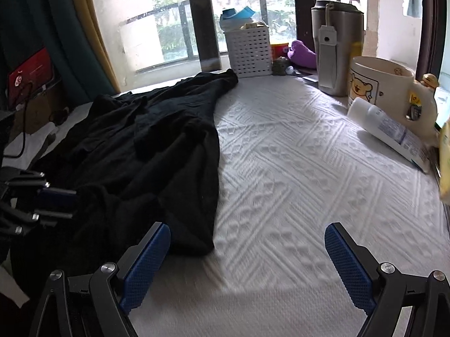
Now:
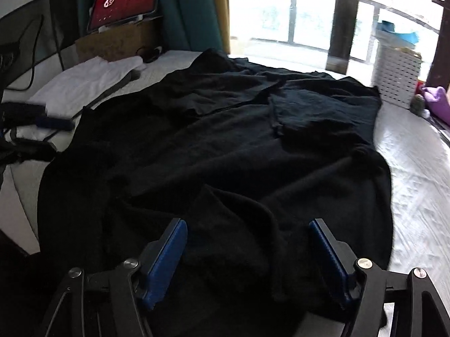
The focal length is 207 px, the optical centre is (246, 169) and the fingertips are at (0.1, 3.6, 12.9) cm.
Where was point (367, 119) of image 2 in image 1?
[208, 99]
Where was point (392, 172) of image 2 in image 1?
[229, 132]
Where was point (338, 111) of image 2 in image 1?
[180, 104]
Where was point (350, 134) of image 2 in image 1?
[182, 118]
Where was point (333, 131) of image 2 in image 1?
[171, 122]
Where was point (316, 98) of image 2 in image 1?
[169, 103]
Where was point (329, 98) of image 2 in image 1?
[181, 97]
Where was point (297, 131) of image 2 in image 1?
[145, 135]
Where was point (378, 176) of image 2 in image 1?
[204, 138]
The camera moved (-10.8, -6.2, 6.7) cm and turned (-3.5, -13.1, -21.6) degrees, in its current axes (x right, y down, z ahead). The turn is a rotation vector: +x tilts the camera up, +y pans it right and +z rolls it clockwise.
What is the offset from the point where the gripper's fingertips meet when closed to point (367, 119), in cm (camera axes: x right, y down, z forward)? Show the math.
In image 1: (208, 99)
Lens distortion: too large to triangulate
Depth by eye ≈ 24.1 cm
Right of the camera ≈ 16.5 cm
Down from the camera ≈ -6.9 cm
From the fingertips = (right, down, depth) - fingertips = (16.5, -6.9, 24.1) - (0.1, 3.6, 12.9) = (16.4, -10.5, 11.2) cm
Between the fingers? no
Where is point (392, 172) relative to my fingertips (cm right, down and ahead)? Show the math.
In image 1: (229, 132)
Lens distortion: too large to triangulate
Depth by eye ≈ 19.4 cm
Right of the camera ≈ 16.7 cm
Down from the camera ≈ 0.4 cm
From the fingertips = (right, down, depth) - fingertips = (16.7, 0.4, 19.4) - (0.1, 3.6, 12.9) = (16.6, -3.2, 6.5) cm
Between the fingers? no
